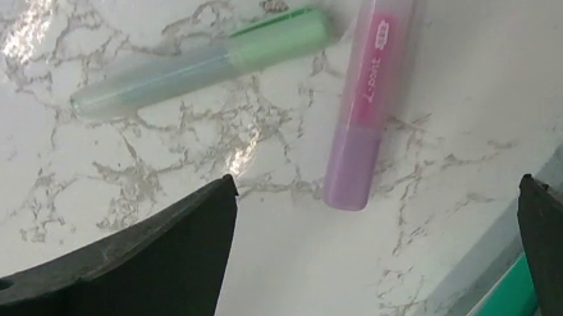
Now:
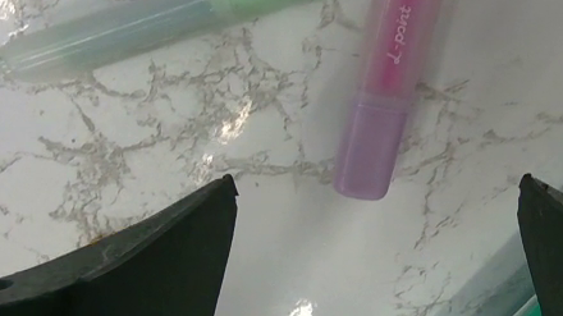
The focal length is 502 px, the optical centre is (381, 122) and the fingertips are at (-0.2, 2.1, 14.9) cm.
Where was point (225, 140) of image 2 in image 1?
[238, 163]
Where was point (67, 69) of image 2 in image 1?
[118, 109]
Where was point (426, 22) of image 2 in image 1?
[393, 70]
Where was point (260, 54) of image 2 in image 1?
[266, 96]
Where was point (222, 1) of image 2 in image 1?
[237, 57]
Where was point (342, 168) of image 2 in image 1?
[330, 184]
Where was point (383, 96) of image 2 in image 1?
[360, 127]
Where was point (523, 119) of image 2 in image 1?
[477, 145]
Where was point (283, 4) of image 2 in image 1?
[283, 58]
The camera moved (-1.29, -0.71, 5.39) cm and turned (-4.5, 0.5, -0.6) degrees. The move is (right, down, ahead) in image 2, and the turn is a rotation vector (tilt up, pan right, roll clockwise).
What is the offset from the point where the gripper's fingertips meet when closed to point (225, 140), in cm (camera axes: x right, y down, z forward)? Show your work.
In image 1: (238, 163)
Lens distortion: small
Corrected for the turn = (238, 163) rotated by (4.5, -0.5, 0.6) degrees = (234, 122)
Shift in y = 122 - 140 = -18 px
Pixels from centre = 122 - 122 = 0 px
Depth = (focal length * move down - pixels from centre * move ahead) / shift = (502 * (-0.71) - 0 * 5.39) / (-18) = (-356.42 - 0) / (-18) = -356.42 / (-18) = 19.8 cm
Right of the camera = (x - centre x) * depth / focal length = (225 - 381) * 19.8 / 502 = -6.2 cm
Down from the camera = (y - centre y) * depth / focal length = (140 - 122) * 19.8 / 502 = 0.7 cm
From the fingertips = (right, down, depth) - fingertips = (-6.2, 0.7, 19.8) - (-0.2, 2.1, 14.9) = (-6.0, -1.4, 4.9) cm
Is that point where the fingertips would close? no
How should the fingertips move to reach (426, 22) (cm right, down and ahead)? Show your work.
In image 1: (393, 70)
Lens distortion: small
Corrected for the turn = (393, 70) rotated by (4.5, -0.5, 0.6) degrees = (389, 30)
Shift in x = 389 - 426 = -37 px
Pixels from centre = 389 - 381 = 8 px
Depth = (focal length * move right - pixels from centre * move ahead) / shift = (502 * (-1.29) - 8 * 5.39) / (-37) = (-647.58 - 43.12) / (-37) = -690.7 / (-37) = 18.7 cm
Right of the camera = (x - centre x) * depth / focal length = (426 - 381) * 18.7 / 502 = 1.7 cm
Down from the camera = (y - centre y) * depth / focal length = (22 - 122) * 18.7 / 502 = -3.7 cm
From the fingertips = (right, down, depth) - fingertips = (1.7, -3.7, 18.7) - (-0.2, 2.1, 14.9) = (1.9, -5.8, 3.8) cm
Is that point where the fingertips would close? no
